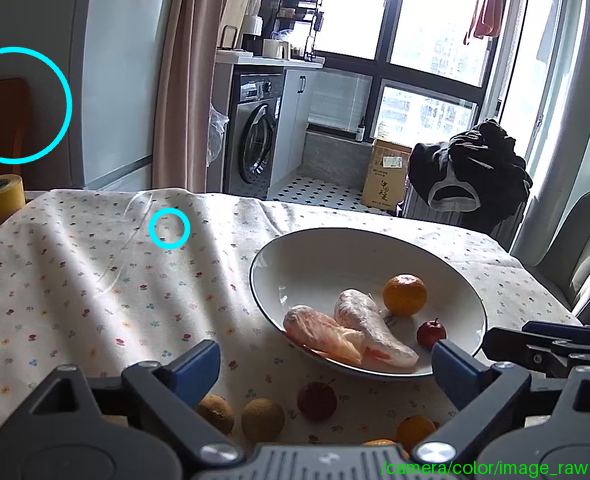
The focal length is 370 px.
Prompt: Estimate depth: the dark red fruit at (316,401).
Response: 22.3 centimetres

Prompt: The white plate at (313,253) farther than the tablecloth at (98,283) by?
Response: 6.1 centimetres

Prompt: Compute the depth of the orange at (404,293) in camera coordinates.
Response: 31.8 centimetres

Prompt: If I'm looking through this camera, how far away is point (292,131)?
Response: 249.6 centimetres

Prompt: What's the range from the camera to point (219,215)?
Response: 46.0 centimetres

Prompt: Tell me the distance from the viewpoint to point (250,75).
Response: 164.9 centimetres

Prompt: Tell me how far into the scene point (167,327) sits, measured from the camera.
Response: 28.1 centimetres

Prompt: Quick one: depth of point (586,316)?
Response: 75.6 centimetres

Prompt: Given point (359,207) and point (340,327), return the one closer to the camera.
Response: point (340,327)

